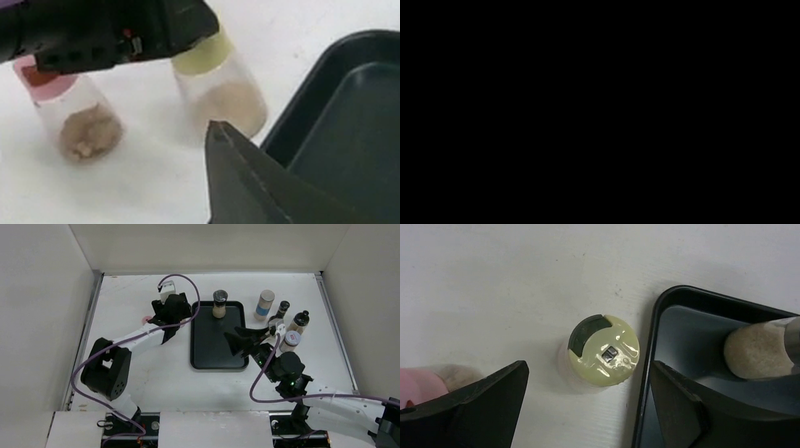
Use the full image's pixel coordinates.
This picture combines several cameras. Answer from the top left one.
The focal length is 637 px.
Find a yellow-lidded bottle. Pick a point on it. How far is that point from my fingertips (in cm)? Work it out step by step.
Where the fingertips would meet: at (99, 139), depth ≈ 14.9 cm
Yellow-lidded bottle: at (223, 83), depth ≈ 47.4 cm
Forward = object depth - fingertip depth = 47.4 - 14.9 = 32.5 cm
Right of the fingertips ≈ 8.1 cm
Down from the fingertips ≈ 0.0 cm
Distance = √(forward² + right² + down²) = √(32.5² + 8.1² + 0.0²) = 33.5 cm
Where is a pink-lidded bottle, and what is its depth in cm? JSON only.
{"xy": [78, 124], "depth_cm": 54.5}
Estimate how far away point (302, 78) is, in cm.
53.0
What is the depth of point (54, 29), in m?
0.357
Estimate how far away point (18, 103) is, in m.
0.683
